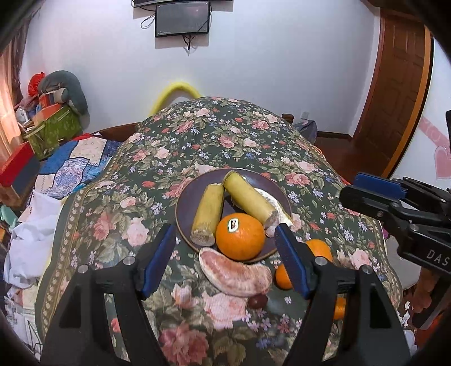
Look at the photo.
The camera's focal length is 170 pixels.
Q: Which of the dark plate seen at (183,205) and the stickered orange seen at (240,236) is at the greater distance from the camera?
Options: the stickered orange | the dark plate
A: the dark plate
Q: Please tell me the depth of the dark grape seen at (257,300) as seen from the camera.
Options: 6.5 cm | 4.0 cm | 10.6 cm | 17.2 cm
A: 17.2 cm
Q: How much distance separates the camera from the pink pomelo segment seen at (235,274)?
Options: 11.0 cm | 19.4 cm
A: 19.4 cm
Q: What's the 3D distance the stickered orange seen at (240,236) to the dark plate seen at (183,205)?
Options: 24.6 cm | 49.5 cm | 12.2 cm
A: 12.2 cm
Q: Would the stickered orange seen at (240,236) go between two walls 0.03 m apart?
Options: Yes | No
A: No
